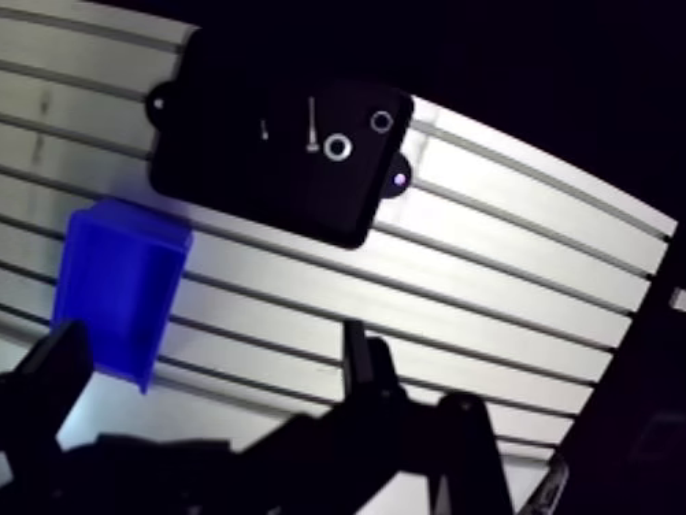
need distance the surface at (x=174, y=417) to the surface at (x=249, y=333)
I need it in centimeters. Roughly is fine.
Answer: 13 cm.
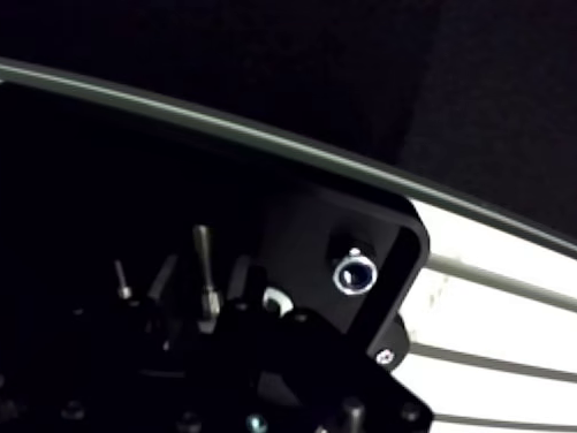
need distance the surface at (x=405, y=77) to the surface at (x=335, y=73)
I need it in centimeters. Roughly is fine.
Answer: 18 cm.
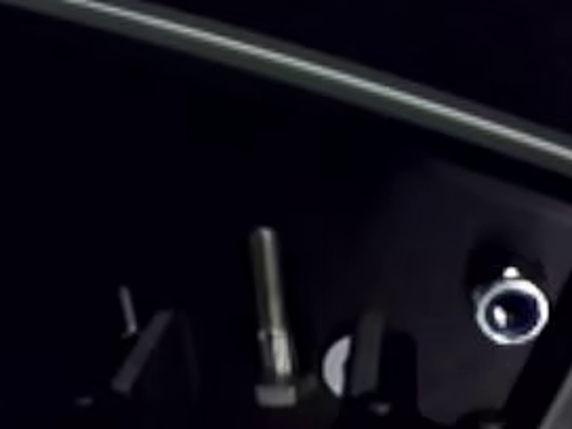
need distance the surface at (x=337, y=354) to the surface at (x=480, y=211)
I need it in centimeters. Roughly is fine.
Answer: 5 cm.
